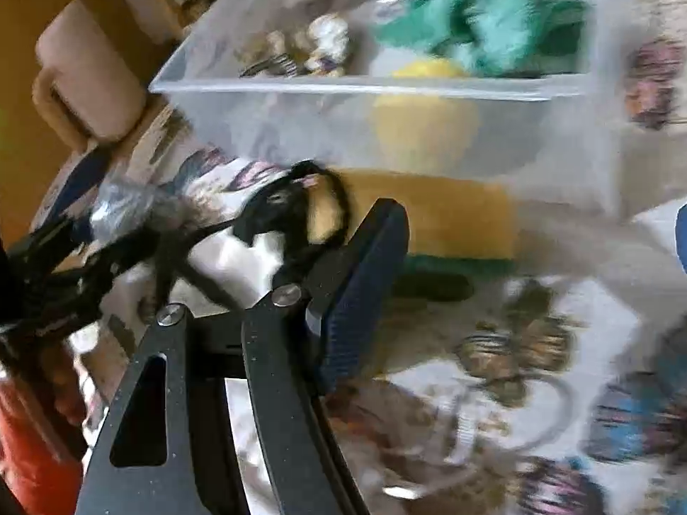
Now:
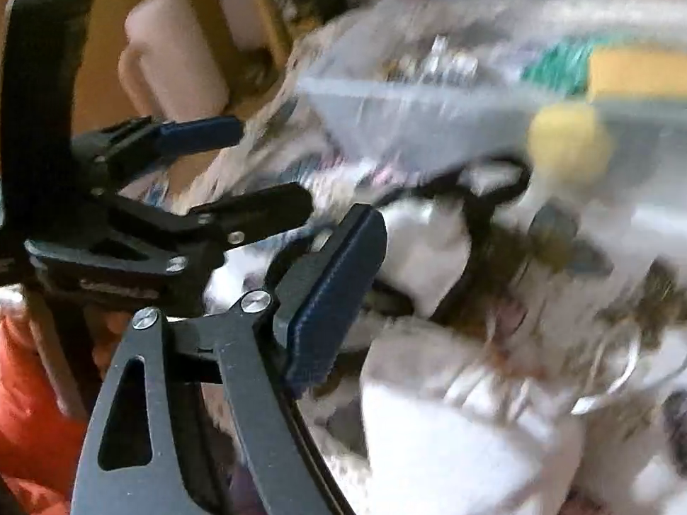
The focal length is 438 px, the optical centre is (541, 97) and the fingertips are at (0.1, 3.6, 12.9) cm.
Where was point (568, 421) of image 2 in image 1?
[390, 504]
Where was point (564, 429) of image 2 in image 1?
[388, 512]
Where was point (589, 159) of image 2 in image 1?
[446, 139]
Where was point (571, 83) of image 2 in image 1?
[427, 43]
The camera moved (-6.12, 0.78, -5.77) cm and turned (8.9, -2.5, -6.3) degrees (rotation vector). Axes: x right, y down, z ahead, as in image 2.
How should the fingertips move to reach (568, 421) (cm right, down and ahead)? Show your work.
Match in image 1: (390, 504)
Lens distortion: too large to triangulate
Estimated depth ≈ 11.5 cm
Right of the camera ≈ 0.9 cm
Down from the camera ≈ 10.7 cm
From the fingertips = (right, down, depth) − fingertips = (0.9, 10.7, 11.5) − (0.1, 3.6, 12.9) = (0.8, 7.1, -1.4) cm
Between the fingers? no
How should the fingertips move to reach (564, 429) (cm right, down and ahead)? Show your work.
Match in image 1: (388, 512)
Lens distortion: too large to triangulate
Estimated depth ≈ 11.1 cm
Right of the camera ≈ 0.7 cm
Down from the camera ≈ 10.7 cm
From the fingertips = (right, down, depth) − fingertips = (0.7, 10.7, 11.1) − (0.1, 3.6, 12.9) = (0.6, 7.1, -1.8) cm
Between the fingers? no
